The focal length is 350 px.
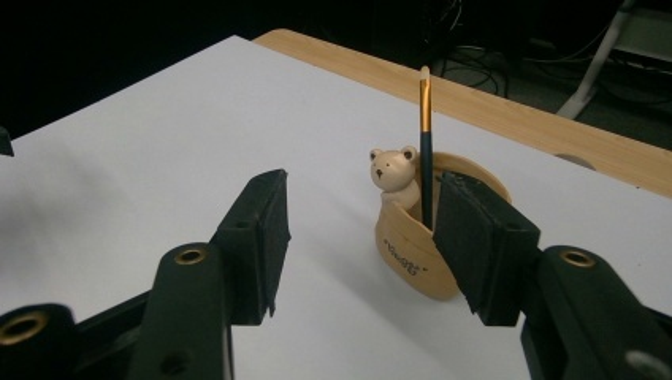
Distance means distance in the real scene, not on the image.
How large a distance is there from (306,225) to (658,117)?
1.78 m

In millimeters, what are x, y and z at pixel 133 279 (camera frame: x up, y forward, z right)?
(-75, 287, -169)

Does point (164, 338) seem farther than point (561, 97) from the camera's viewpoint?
No

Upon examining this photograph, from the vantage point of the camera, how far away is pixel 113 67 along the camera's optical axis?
0.74 metres

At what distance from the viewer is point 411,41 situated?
1.62 metres

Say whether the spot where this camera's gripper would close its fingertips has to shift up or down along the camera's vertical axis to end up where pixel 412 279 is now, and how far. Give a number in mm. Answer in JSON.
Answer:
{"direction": "down", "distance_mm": 56}

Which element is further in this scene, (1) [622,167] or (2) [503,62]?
(2) [503,62]

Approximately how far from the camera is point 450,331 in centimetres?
23.4

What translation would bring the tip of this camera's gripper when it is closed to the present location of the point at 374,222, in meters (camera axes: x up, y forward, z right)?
(-0.022, 0.191, 0.026)

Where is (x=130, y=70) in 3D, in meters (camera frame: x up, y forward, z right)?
(0.271, 0.775, -0.464)

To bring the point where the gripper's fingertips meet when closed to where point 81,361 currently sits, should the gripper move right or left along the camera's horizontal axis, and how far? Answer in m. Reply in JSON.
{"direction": "left", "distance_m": 0.053}

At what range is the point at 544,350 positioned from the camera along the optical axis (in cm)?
6.5

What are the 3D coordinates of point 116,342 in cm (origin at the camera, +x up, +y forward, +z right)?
(-2.8, 6.3, -4.0)

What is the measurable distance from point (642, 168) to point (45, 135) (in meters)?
0.70

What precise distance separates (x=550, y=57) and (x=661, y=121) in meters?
0.55

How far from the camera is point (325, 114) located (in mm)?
420

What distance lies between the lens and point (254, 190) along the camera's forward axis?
0.302 feet

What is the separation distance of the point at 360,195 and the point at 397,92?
20.9 centimetres

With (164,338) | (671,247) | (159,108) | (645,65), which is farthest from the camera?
(645,65)

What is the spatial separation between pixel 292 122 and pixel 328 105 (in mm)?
54

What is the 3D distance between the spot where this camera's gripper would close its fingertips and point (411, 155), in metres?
0.11

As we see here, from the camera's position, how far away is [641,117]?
142.5 centimetres

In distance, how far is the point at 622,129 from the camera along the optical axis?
138.7cm

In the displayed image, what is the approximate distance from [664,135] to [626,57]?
49.0 cm

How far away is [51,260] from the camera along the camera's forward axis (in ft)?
1.01

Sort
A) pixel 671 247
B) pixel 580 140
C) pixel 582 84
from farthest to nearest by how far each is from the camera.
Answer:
pixel 582 84 > pixel 580 140 > pixel 671 247

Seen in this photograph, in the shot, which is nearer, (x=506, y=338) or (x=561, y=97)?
(x=506, y=338)
